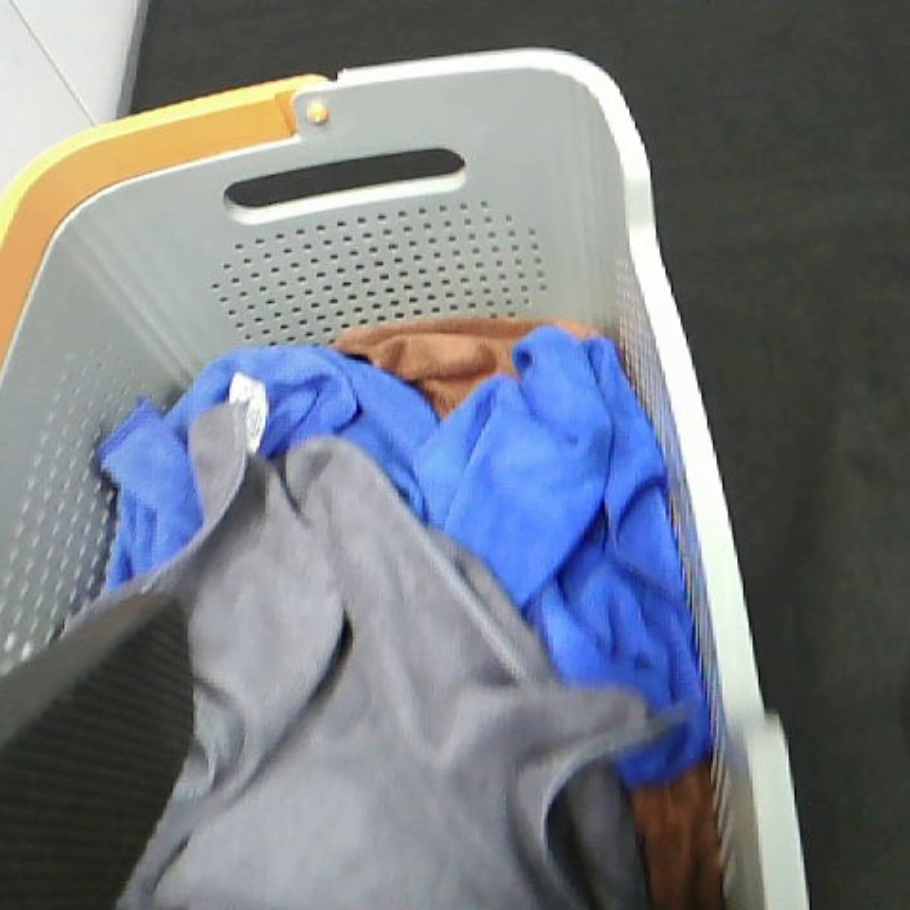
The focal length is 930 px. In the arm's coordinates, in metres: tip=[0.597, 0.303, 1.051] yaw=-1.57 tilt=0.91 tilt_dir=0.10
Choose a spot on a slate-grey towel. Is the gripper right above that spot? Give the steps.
Slate-grey towel: pixel (357, 702)
Spot straight below the gripper: (617, 866)
Offset right in the image: about -0.095 m
Offset up in the image: about 0.054 m
Image right, in the arm's axes = (cos(yaw), sin(yaw)) = (cos(-1.57), sin(-1.57)) = (0.001, -1.000)
Image up, in the arm's axes = (-sin(yaw), cos(yaw)) = (1.000, 0.001)
Move = offset right * image right + offset up * image up = -0.095 * (0.001, -1.000) + 0.054 * (1.000, 0.001) = (0.054, 0.095) m
Target = tip + move = (0.597, 0.303) + (0.054, 0.095) = (0.651, 0.398) m
Distance to move = sqrt(0.054^2 + 0.095^2) = 0.109 m
Lined up (within 0.02 m)? 0.109 >= 0.02, so no
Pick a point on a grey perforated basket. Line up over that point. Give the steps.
Grey perforated basket: pixel (649, 266)
Spot straight below the gripper: (617, 866)
Offset right in the image: about 0.022 m
Offset up in the image: about 0.208 m
Image right, in the arm's axes = (cos(yaw), sin(yaw)) = (cos(-1.57), sin(-1.57)) = (0.001, -1.000)
Image up, in the arm's axes = (-sin(yaw), cos(yaw)) = (1.000, 0.001)
Move = offset right * image right + offset up * image up = 0.022 * (0.001, -1.000) + 0.208 * (1.000, 0.001) = (0.208, -0.022) m
Target = tip + move = (0.597, 0.303) + (0.208, -0.022) = (0.805, 0.281) m
Distance to move = sqrt(0.208^2 + (-0.022)^2) = 0.209 m
Lined up to begin with (within 0.02 m)? 0.209 >= 0.02, so no
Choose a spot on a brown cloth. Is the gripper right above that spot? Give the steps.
Brown cloth: pixel (442, 355)
Spot straight below the gripper: (617, 866)
Offset right in the image: about -0.088 m
Offset up in the image: about 0.253 m
Image right, in the arm's axes = (cos(yaw), sin(yaw)) = (cos(-1.57), sin(-1.57)) = (0.001, -1.000)
Image up, in the arm's axes = (-sin(yaw), cos(yaw)) = (1.000, 0.001)
Move = offset right * image right + offset up * image up = -0.088 * (0.001, -1.000) + 0.253 * (1.000, 0.001) = (0.253, 0.088) m
Target = tip + move = (0.597, 0.303) + (0.253, 0.088) = (0.850, 0.391) m
Distance to move = sqrt(0.253^2 + 0.088^2) = 0.268 m
Lined up (within 0.02 m)? 0.268 >= 0.02, so no
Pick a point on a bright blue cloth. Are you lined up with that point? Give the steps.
Bright blue cloth: pixel (535, 491)
Spot straight below the gripper: (617, 866)
Offset right in the image: about -0.031 m
Offset up in the image: about 0.147 m
Image right, in the arm's axes = (cos(yaw), sin(yaw)) = (cos(-1.57), sin(-1.57)) = (0.001, -1.000)
Image up, in the arm's axes = (-sin(yaw), cos(yaw)) = (1.000, 0.001)
Move = offset right * image right + offset up * image up = -0.031 * (0.001, -1.000) + 0.147 * (1.000, 0.001) = (0.147, 0.031) m
Target = tip + move = (0.597, 0.303) + (0.147, 0.031) = (0.744, 0.334) m
Distance to move = sqrt(0.147^2 + 0.031^2) = 0.150 m
Lined up (within 0.02 m)? 0.150 >= 0.02, so no
